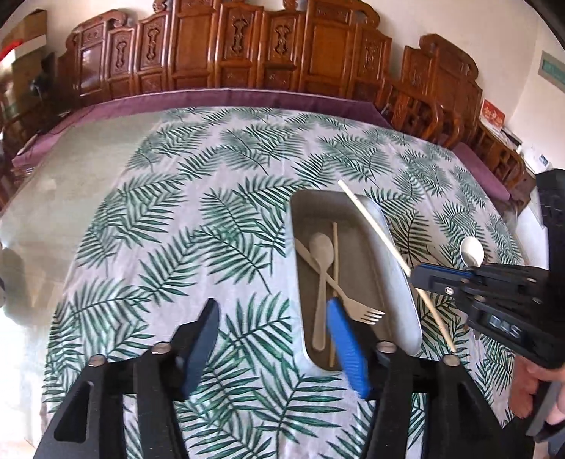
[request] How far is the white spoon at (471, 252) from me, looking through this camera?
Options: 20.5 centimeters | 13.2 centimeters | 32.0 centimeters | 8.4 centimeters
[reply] 32.0 centimeters
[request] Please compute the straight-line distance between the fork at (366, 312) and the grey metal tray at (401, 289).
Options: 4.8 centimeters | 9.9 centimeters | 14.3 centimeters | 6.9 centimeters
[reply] 4.8 centimeters
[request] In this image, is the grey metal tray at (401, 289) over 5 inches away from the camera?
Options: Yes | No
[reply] Yes
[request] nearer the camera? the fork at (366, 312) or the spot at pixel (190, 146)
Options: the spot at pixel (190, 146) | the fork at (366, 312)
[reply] the fork at (366, 312)
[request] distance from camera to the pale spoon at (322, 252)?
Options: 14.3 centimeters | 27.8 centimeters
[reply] 27.8 centimeters
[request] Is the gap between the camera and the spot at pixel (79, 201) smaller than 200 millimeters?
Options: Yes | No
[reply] No
